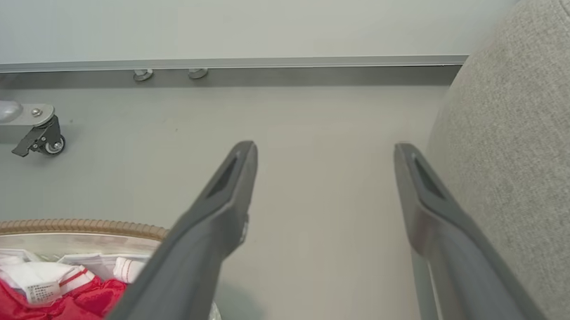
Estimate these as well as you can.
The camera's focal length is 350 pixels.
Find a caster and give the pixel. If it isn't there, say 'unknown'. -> x=39, y=135
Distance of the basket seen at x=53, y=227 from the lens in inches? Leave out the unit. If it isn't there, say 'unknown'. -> 13.3
